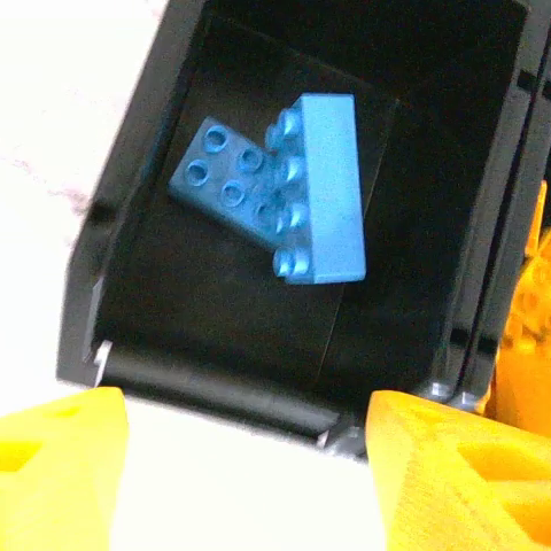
If you traced a finger across the picture starting from its right side, would it hit the tipped blue brick at pixel x=324, y=189 after the flat blue brick at pixel x=223, y=179? Answer in JSON. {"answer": "no"}
Imagine a barrier running down the left edge of the frame. Which would be nearer to it sideways, the tipped blue brick at pixel x=324, y=189 or the flat blue brick at pixel x=223, y=179? Answer in JSON. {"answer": "the flat blue brick"}
